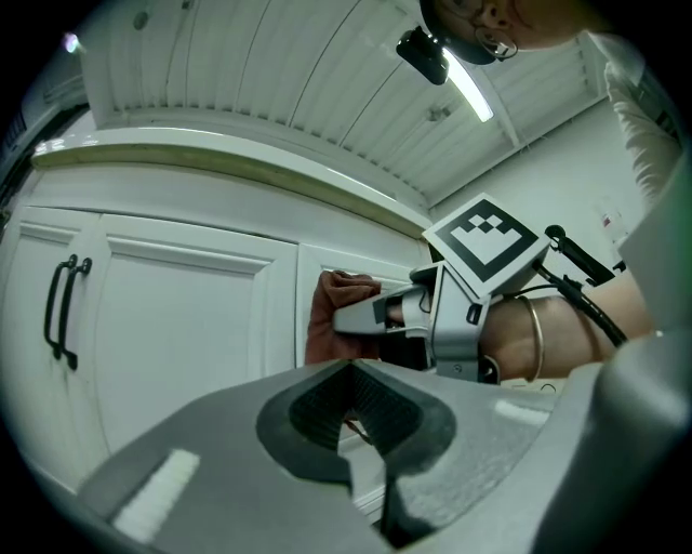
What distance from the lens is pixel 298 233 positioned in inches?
8.96

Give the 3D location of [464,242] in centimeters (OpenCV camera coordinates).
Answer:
(7.8, -2.3, 9.2)

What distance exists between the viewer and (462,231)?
0.096 meters

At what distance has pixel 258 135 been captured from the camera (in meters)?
1.521

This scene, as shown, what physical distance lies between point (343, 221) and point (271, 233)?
129 mm

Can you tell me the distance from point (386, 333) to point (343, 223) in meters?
0.214

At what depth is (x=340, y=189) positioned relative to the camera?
25.5 centimetres

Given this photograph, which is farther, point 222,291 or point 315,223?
point 315,223

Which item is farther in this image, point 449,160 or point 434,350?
point 449,160

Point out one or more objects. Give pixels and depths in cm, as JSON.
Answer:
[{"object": "cloth", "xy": [321, 337], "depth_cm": 16.0}]

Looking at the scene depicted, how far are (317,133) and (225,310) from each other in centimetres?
261.5

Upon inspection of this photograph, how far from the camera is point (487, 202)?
92 mm

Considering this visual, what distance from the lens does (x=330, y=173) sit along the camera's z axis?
251mm

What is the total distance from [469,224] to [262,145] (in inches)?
11.48

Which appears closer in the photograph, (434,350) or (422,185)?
(434,350)

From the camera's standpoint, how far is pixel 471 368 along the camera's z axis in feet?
0.263

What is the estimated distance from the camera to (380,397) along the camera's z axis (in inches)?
2.97

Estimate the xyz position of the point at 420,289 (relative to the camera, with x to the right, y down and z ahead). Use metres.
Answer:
(0.054, 0.009, 0.112)
